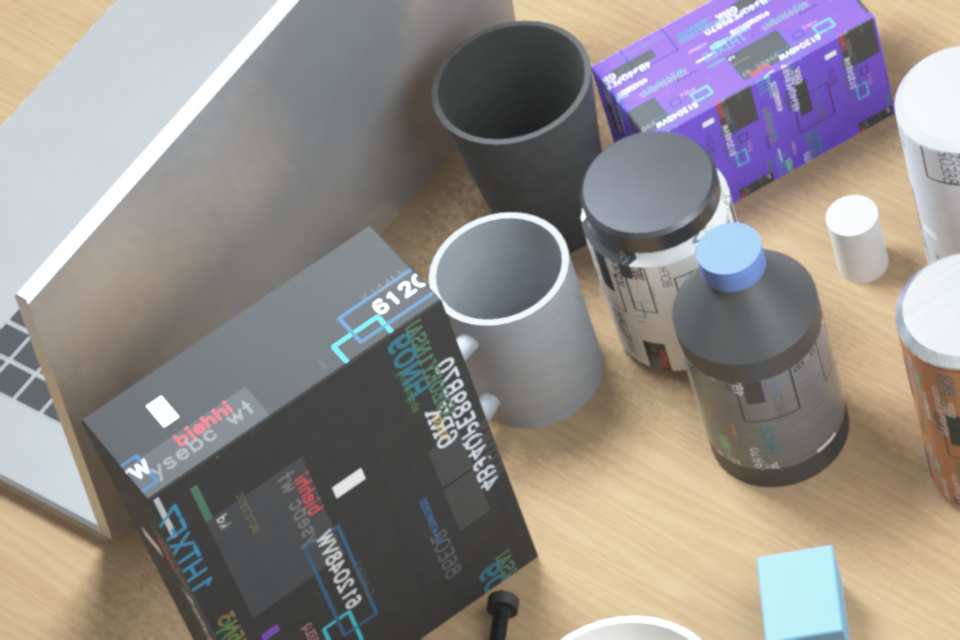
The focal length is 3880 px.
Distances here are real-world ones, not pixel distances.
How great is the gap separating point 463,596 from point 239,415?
20.2 cm

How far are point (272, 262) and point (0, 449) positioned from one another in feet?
0.569

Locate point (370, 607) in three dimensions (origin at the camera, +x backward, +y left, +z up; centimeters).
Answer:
(-180.0, 5.1, -13.3)

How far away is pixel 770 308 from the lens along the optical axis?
1.767 m

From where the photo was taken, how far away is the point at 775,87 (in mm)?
1916

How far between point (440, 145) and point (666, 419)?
0.216m

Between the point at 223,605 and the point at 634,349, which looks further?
the point at 634,349

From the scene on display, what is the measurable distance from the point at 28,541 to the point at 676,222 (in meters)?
0.370

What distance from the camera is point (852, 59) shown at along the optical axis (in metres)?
1.929

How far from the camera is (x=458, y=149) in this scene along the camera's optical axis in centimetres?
191.0

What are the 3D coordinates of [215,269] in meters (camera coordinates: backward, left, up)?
(-1.864, 0.127, 0.024)

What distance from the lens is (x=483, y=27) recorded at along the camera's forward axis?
198.6cm

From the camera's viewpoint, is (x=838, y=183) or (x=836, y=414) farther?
(x=838, y=183)

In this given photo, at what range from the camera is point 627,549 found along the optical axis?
6.047ft

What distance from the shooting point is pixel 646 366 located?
1908mm

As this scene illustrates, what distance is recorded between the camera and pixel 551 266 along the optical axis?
189.6 cm
